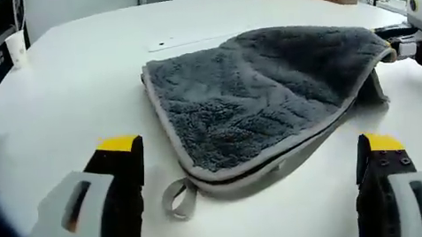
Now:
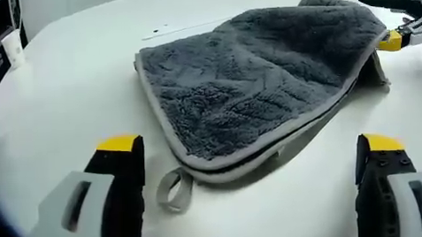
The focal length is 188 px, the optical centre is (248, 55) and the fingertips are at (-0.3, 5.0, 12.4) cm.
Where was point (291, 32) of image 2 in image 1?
[294, 51]
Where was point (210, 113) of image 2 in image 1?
[215, 128]
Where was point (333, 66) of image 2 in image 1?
[333, 86]
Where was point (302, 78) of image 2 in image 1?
[303, 96]
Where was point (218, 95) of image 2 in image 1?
[224, 111]
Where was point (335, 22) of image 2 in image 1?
[337, 43]
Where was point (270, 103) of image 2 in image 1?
[272, 119]
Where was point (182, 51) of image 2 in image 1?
[189, 66]
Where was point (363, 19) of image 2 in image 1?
[363, 40]
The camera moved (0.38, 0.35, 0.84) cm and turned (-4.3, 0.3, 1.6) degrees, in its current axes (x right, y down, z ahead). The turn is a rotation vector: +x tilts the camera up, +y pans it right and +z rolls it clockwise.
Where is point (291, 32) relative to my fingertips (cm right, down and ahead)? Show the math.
Match in image 1: (294, 51)
Lens distortion: small
Without the rotation = (294, 51) rotated by (4.3, -0.3, -1.6) degrees = (293, 36)
Shift in y = 36 - 32 = 4 px, too small to triangulate
Depth by eye ≈ 20.9 cm
Right of the camera ≈ 4.9 cm
Down from the camera ≈ -2.7 cm
Offset = (right, down, depth) - fingertips = (4.9, -2.7, 20.9) - (-0.3, 5.0, 12.4) = (5.2, -7.7, 8.5) cm
If I closed now, would that point be between the fingertips? no
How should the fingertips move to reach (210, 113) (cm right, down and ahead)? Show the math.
Match in image 1: (215, 128)
Lens distortion: small
Without the rotation = (215, 128) rotated by (4.3, -0.3, -1.6) degrees = (217, 113)
Shift in x = 217 - 210 = 7 px, too small to triangulate
Depth by eye ≈ 13.4 cm
Right of the camera ≈ -2.9 cm
Down from the camera ≈ 4.3 cm
Offset = (right, down, depth) - fingertips = (-2.9, 4.3, 13.4) - (-0.3, 5.0, 12.4) = (-2.6, -0.7, 1.0) cm
If I closed now, would that point be between the fingertips? maybe
